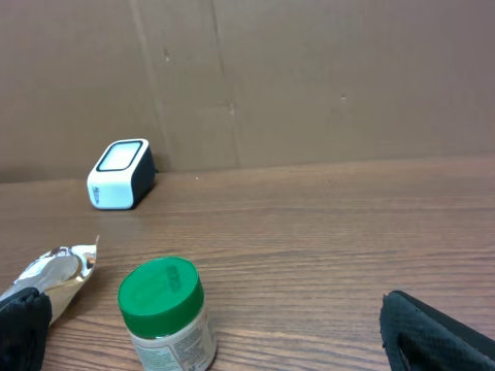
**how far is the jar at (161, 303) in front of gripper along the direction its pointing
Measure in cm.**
11 centimetres.

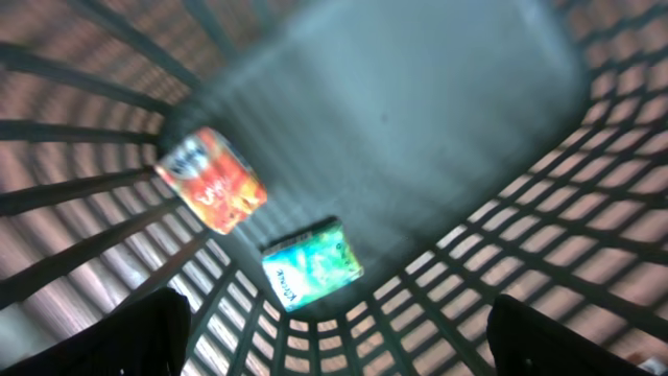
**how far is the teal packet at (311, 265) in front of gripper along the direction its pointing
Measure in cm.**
16 centimetres.

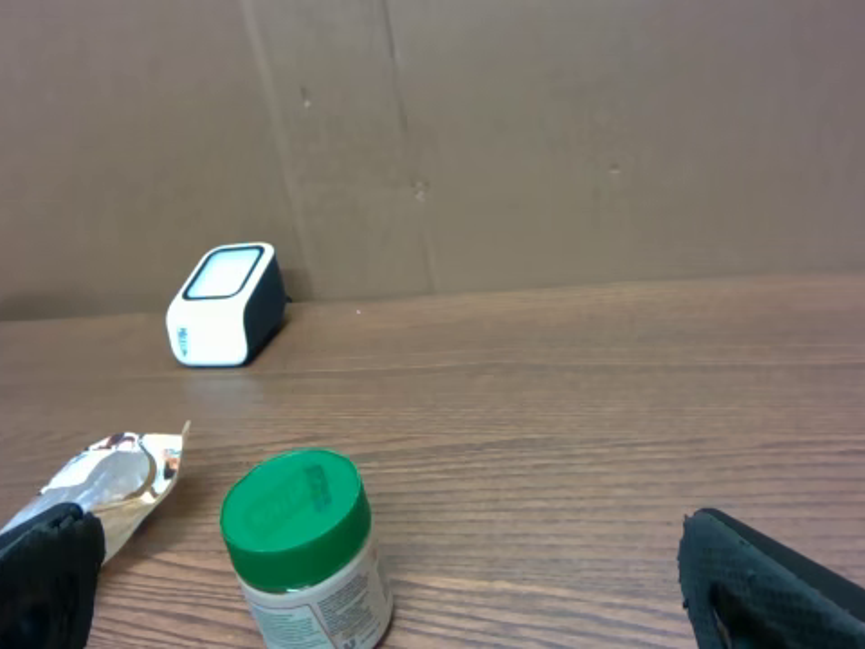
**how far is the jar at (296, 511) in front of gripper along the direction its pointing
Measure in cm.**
13 centimetres.

